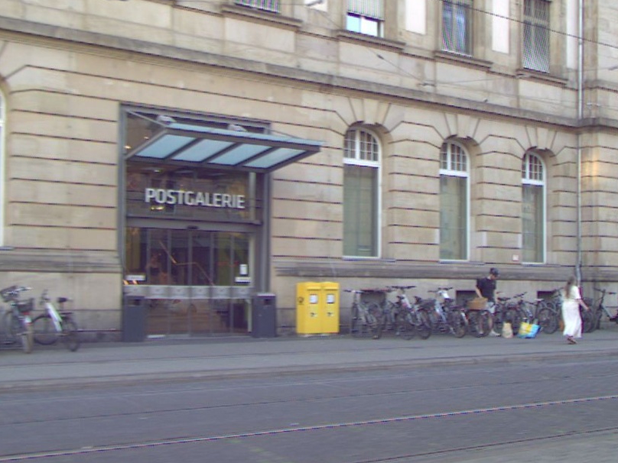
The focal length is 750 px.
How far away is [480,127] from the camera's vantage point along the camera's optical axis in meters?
22.9

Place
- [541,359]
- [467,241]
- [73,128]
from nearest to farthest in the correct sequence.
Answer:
1. [541,359]
2. [73,128]
3. [467,241]

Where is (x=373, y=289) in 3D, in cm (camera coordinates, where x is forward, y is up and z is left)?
(2050, -152, -173)

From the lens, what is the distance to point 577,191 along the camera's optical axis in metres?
24.9

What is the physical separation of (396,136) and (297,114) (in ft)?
10.8

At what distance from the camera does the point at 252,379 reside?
10.6 m

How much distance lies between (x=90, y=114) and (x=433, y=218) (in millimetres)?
10078

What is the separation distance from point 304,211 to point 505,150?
771cm

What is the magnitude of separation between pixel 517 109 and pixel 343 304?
28.3ft

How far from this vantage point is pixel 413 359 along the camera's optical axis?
503 inches

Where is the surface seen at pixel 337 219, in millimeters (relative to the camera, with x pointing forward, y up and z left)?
(19876, 290, -731)

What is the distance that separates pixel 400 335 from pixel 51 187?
8600mm

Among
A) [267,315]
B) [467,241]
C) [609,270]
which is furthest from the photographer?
[609,270]

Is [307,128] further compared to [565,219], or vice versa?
[565,219]

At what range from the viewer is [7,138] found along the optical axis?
15.5 metres

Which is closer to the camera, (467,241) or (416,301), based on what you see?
(416,301)

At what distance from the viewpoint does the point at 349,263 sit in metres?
19.9

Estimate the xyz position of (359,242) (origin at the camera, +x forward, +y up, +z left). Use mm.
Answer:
(21172, -316, -1406)

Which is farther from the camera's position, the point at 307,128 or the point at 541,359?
the point at 307,128

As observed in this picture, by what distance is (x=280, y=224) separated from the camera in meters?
18.9

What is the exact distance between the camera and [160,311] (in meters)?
22.2

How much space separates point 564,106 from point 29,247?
17.5 metres

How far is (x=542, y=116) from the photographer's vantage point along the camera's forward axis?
24003 millimetres
